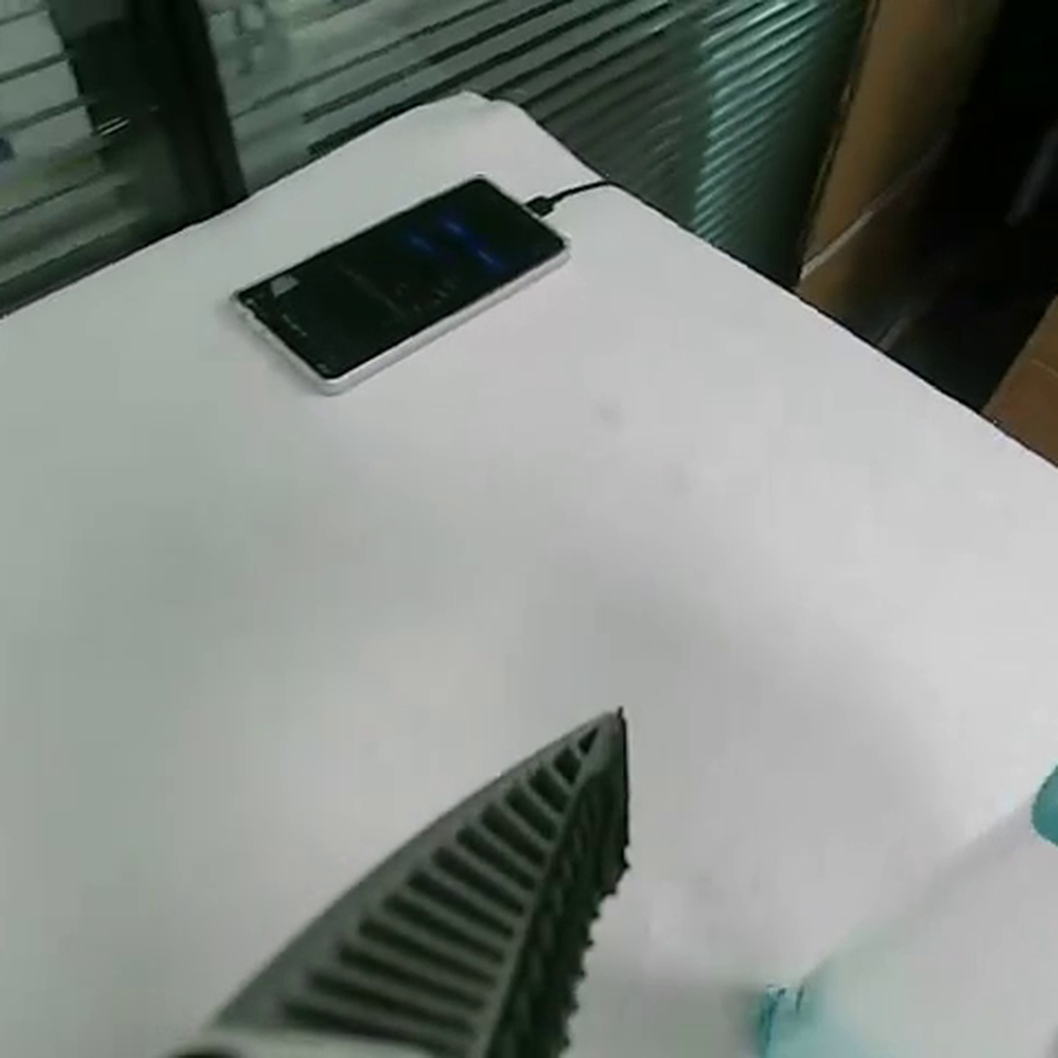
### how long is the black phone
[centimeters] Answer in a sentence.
At full length, the black phone measures close to 13.4 cm.

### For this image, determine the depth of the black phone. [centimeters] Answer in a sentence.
The camera is separated from the black phone by 45.1 cm.

